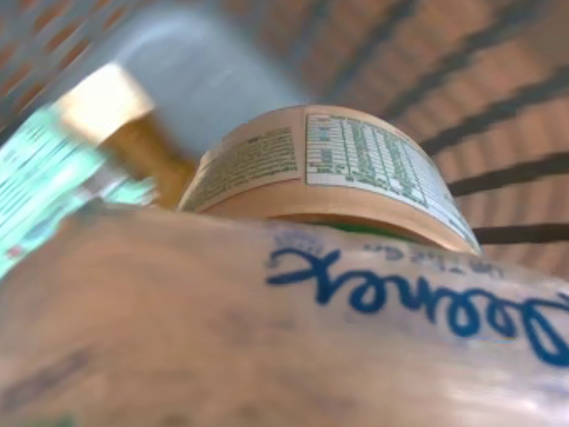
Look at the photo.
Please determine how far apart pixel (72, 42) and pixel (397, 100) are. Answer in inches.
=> 7.6
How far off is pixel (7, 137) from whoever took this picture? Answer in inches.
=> 13.4
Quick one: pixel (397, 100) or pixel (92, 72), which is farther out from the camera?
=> pixel (92, 72)
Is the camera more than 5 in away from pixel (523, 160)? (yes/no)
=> Yes
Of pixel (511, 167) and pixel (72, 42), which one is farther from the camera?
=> pixel (72, 42)
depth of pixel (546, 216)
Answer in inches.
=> 8.8
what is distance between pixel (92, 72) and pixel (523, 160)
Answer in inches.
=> 10.3
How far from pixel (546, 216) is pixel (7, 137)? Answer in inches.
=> 12.2
